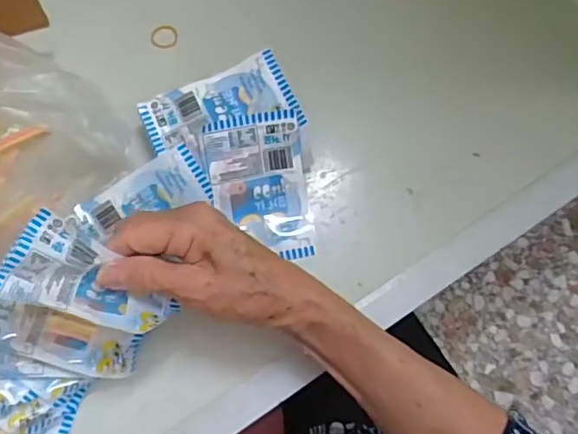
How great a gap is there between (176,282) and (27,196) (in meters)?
0.15

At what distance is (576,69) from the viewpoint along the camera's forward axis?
17.84 inches

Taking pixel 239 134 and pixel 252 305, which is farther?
pixel 239 134

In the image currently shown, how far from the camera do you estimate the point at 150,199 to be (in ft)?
1.25

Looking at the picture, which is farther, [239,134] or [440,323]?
[440,323]

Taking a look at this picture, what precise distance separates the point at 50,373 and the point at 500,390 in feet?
2.83

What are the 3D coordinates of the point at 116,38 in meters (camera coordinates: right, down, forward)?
(-0.142, -0.147, 0.452)

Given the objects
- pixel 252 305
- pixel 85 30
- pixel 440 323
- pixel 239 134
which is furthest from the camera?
pixel 440 323

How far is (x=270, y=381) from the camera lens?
0.38 m

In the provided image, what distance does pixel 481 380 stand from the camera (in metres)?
1.03

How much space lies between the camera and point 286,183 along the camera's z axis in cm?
40.4

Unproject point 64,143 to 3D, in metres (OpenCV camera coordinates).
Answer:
(-0.161, -0.052, 0.390)

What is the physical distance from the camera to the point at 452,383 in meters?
0.36

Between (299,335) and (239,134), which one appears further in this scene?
(239,134)

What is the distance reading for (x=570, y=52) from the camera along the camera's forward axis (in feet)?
1.49

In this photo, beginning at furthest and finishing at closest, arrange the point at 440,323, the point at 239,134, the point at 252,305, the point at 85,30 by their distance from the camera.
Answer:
the point at 440,323 > the point at 85,30 > the point at 239,134 > the point at 252,305

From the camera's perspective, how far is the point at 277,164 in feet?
1.31

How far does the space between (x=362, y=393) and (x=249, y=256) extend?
10.8 centimetres

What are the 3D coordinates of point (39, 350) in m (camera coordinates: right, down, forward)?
(-0.156, 0.083, 0.339)

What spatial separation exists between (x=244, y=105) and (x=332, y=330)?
0.17m

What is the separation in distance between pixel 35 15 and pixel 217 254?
230 mm

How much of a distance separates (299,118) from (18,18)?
0.678ft

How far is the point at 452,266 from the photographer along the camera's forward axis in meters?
0.41
